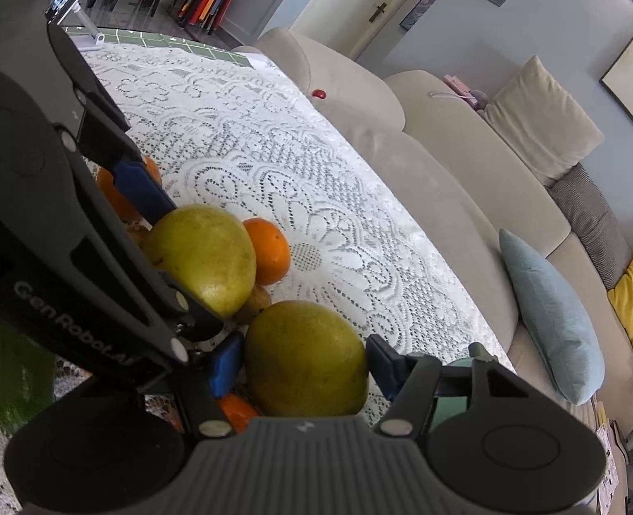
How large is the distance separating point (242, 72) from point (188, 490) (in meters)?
0.60

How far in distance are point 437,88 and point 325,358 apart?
1349 mm

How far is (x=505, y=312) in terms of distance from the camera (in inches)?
21.13

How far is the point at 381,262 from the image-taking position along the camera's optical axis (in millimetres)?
335

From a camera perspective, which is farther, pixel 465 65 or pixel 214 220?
pixel 465 65

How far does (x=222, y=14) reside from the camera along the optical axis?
1929 mm

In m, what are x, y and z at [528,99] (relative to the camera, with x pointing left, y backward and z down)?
(-0.863, -0.914, -0.643)

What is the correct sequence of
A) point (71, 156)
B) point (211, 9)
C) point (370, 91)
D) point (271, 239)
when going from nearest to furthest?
point (71, 156)
point (271, 239)
point (370, 91)
point (211, 9)

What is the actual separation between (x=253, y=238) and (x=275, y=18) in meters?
2.37

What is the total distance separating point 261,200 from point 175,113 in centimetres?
14.8

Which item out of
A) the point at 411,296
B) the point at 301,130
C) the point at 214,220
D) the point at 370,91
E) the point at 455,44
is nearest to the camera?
the point at 214,220

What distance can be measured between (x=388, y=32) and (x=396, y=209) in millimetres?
2746

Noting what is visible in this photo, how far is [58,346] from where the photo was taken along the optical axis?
43mm

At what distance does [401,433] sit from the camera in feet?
0.18

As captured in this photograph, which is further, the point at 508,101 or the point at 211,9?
the point at 211,9

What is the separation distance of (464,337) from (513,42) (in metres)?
1.46

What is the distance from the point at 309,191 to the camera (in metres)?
0.34

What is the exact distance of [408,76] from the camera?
3.768 feet

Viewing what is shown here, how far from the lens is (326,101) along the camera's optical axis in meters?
0.70

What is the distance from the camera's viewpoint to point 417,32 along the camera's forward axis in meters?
1.24

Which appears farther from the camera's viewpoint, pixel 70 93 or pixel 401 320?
pixel 401 320

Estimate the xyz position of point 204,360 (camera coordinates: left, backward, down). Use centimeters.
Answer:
(3.9, -9.9, 3.6)

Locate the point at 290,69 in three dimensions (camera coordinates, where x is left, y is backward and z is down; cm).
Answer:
(6.5, -71.0, -49.8)
